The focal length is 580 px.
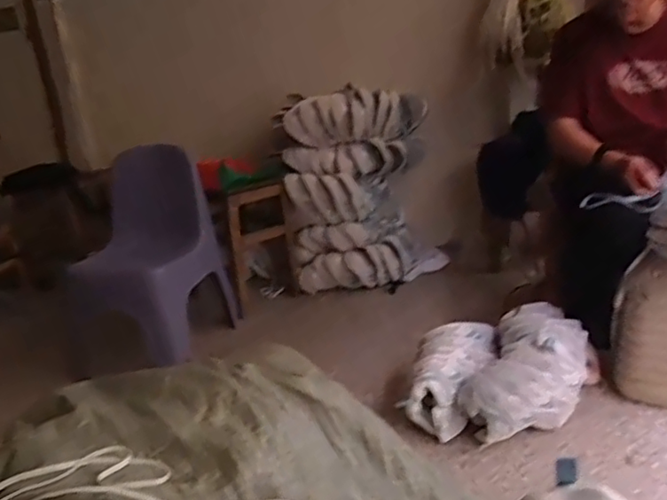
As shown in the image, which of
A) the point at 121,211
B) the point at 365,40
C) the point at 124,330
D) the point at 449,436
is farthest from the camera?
the point at 365,40

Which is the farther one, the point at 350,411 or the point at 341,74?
the point at 341,74

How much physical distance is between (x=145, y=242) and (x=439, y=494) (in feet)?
3.66

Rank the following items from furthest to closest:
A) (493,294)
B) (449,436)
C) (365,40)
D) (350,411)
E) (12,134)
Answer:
(12,134) → (365,40) → (493,294) → (449,436) → (350,411)

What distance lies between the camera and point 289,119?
1.73m

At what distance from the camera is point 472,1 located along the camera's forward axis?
1.92 m

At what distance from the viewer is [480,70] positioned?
1927 mm

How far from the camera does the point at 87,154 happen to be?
94.83 inches

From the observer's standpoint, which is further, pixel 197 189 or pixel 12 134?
pixel 12 134

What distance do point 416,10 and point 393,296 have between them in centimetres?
100.0

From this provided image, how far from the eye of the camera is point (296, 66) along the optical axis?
2.21 m

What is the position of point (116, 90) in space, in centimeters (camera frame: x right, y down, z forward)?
(-86.8, -63.7, 231.5)

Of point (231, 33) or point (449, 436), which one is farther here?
point (231, 33)

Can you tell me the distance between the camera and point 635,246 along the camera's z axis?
1224mm

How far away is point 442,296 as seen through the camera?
76.20 inches

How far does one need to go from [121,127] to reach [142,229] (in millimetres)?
906

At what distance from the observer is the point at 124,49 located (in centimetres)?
225.7

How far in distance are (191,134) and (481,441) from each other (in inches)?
67.17

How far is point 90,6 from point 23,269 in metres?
1.02

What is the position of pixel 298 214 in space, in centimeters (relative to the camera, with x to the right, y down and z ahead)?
(-11.0, -11.0, 181.7)

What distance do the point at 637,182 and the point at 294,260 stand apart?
1059 mm

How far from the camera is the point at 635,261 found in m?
1.21

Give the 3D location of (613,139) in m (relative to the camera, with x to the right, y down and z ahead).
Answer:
(0.669, -0.264, 1.382)
